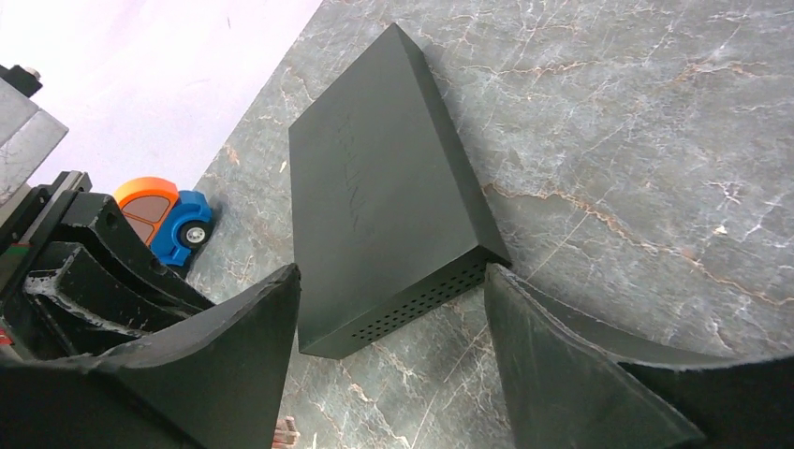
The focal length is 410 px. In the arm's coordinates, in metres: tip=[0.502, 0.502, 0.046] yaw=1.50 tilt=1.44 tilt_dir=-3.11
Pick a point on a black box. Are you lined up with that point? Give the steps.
Black box: pixel (398, 238)
Spot straight below the gripper: (403, 278)
Error right in the picture ≈ -0.002 m
Error up in the picture ≈ 0.018 m
Picture right, in the arm's axes = (cos(yaw), sin(yaw)) = (cos(1.50), sin(1.50)) = (0.071, 0.997)
Picture up, in the arm's axes = (-sin(yaw), cos(yaw)) = (-0.997, 0.071)
Move = error right × picture right + error up × picture up = -0.002 × (0.071, 0.997) + 0.018 × (-0.997, 0.071) = (-0.018, -0.001) m
New position = tip + move = (0.502, 0.502) + (-0.018, -0.001) = (0.484, 0.501) m
Length of the move = √((-0.018)² + (-0.001)²) = 0.018 m
Lined up (within 0.02 m)? 0.018 < 0.02, so yes
